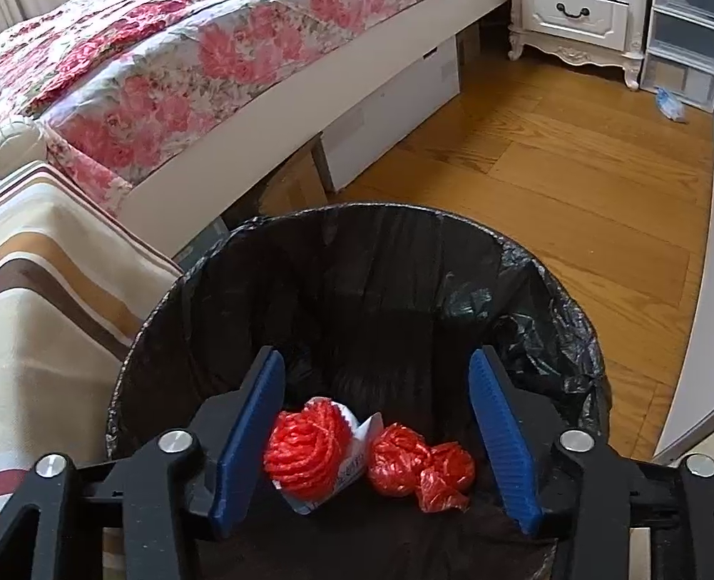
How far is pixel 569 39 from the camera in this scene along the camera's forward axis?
1.29 meters

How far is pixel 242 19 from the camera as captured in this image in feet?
2.15

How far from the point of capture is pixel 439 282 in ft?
0.91

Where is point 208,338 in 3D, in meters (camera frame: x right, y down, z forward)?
(-0.105, 0.036, 0.300)

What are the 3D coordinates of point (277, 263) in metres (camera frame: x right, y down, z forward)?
(-0.057, -0.018, 0.310)

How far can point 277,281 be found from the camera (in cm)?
31.7

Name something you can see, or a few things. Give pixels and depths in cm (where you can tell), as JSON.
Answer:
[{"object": "floral cover", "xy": [235, 23], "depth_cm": 64.9}, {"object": "wooden floor", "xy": [556, 187], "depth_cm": 104.3}, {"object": "red net ball", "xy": [306, 441]}, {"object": "black liner", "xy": [377, 252], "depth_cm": 29.6}]

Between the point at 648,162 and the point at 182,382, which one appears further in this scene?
the point at 648,162

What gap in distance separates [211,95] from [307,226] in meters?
0.54

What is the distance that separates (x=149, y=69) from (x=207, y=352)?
52.3 centimetres

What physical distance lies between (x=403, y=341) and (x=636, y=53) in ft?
5.06

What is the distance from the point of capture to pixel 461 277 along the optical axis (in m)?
0.27

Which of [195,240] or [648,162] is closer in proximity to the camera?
[195,240]

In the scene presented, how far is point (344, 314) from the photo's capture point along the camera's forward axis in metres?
0.32

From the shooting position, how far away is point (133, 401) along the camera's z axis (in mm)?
243

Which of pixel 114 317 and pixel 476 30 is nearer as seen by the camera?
pixel 114 317

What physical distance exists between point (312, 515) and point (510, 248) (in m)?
0.21

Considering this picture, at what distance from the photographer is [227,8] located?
63.4 cm
